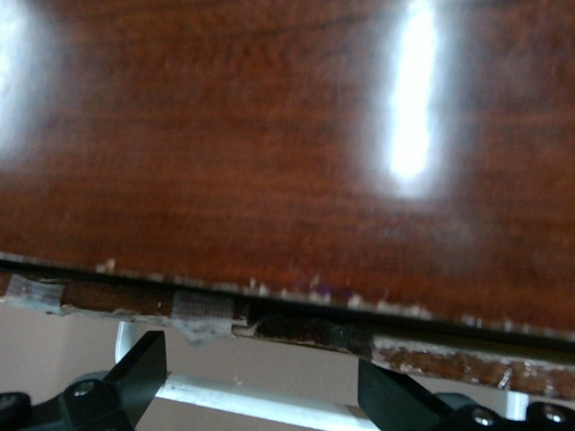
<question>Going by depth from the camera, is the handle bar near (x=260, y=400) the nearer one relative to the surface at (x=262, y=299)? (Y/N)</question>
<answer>N</answer>
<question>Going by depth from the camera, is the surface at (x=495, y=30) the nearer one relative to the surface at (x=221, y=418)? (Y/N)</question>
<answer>Y</answer>
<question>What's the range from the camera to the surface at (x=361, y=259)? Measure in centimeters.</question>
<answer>9.1 cm</answer>
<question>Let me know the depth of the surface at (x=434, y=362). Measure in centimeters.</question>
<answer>10.0 cm</answer>
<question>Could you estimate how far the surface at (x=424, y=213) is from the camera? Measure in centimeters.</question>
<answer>9.2 cm</answer>
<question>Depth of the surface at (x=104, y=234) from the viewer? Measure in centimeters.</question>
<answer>10.3 cm</answer>
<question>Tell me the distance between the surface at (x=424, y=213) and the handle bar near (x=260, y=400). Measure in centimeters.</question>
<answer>21.0 cm</answer>
